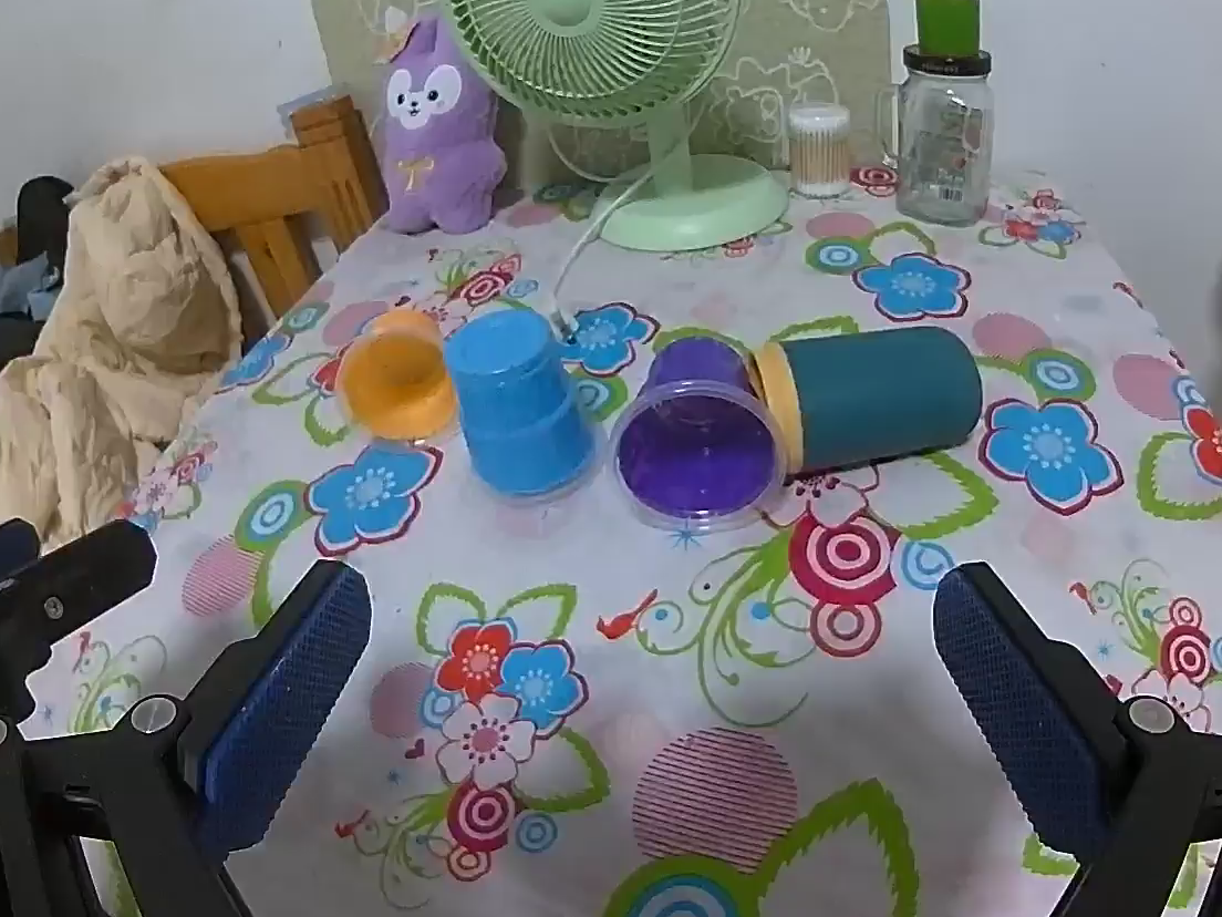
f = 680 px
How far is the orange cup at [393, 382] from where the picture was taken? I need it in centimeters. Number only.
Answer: 42.3
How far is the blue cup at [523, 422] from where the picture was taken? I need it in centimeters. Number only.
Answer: 31.6
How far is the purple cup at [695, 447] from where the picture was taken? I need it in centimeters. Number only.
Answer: 32.4
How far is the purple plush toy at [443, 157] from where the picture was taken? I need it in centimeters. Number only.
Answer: 60.5
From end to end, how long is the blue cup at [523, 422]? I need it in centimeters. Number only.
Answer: 9.4
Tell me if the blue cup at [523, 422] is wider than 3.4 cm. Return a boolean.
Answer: True
